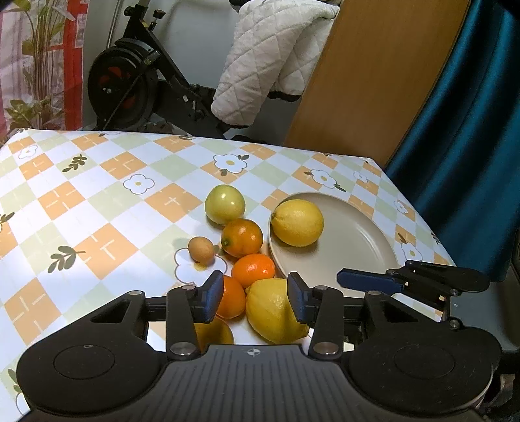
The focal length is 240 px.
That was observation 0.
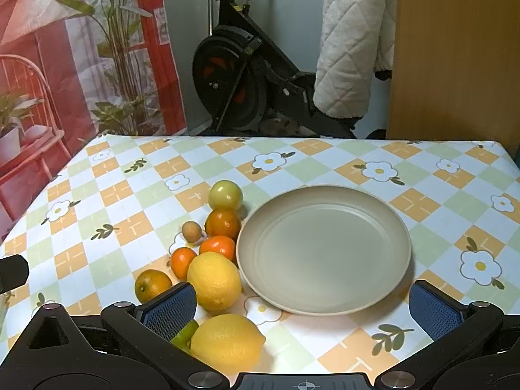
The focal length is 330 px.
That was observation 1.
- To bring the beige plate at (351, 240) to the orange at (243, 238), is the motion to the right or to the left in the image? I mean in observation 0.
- Left
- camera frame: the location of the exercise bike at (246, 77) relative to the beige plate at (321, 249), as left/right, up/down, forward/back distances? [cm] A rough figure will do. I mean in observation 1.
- Left by 26cm, up by 58cm, forward by 88cm
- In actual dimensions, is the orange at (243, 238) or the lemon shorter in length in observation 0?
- The orange
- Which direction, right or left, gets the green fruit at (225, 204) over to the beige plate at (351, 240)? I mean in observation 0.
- Right
